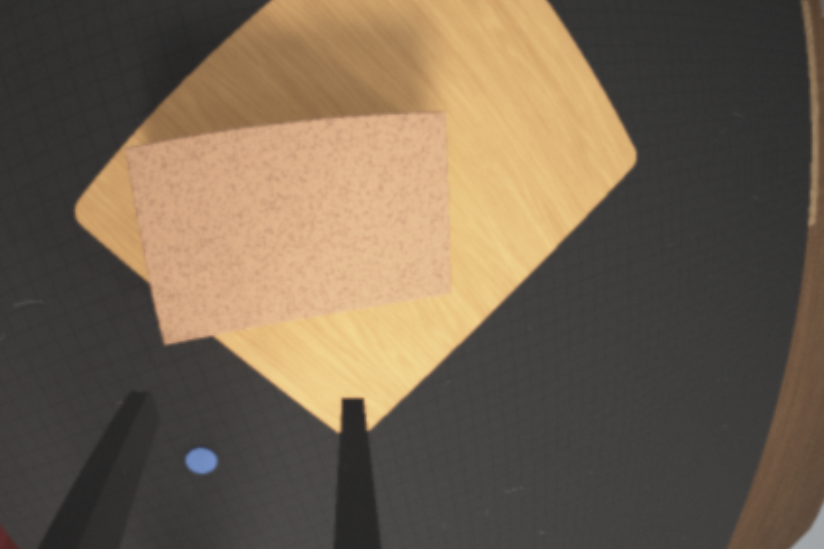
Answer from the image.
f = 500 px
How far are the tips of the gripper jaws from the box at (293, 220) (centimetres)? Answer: 12.8
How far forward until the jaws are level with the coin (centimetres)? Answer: 12.3
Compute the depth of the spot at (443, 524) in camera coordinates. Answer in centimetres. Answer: 43.2
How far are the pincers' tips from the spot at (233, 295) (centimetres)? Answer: 12.1
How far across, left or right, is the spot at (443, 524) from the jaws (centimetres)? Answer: 10.2 to the right
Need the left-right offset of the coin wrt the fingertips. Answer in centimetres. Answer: 8.5 to the left
